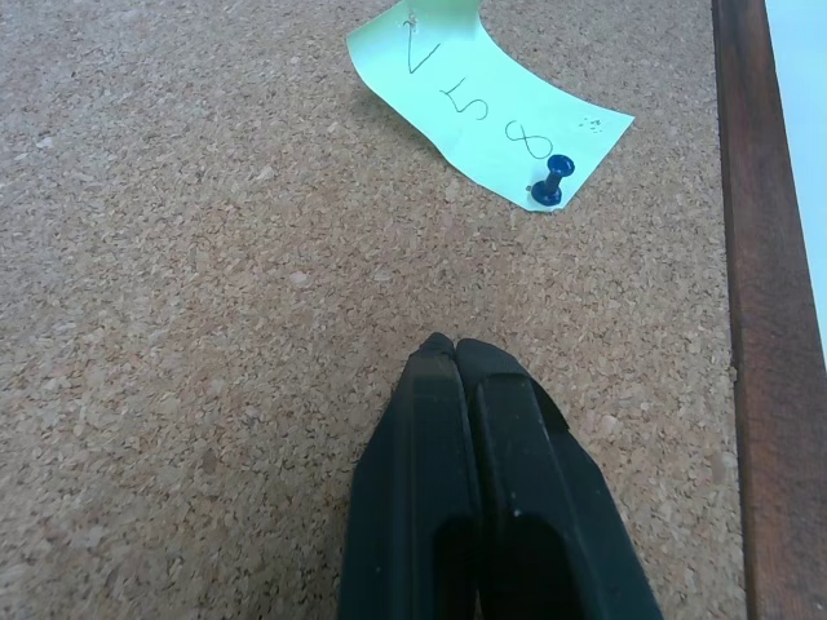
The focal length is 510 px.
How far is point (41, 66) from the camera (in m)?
0.15
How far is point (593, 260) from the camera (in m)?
0.12
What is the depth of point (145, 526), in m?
0.09
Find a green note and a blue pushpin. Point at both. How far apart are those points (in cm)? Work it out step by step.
Green note: pixel (427, 54), depth ≈ 14.9 cm
Blue pushpin: pixel (547, 193), depth ≈ 13.1 cm
Offset in the image plane ≈ 5.4 cm
Depth offset = 14.9 - 13.1 = 1.8 cm
Total distance = √(offset in the image plane² + depth offset²) = √(5.4² + 1.8²) = 5.7 cm
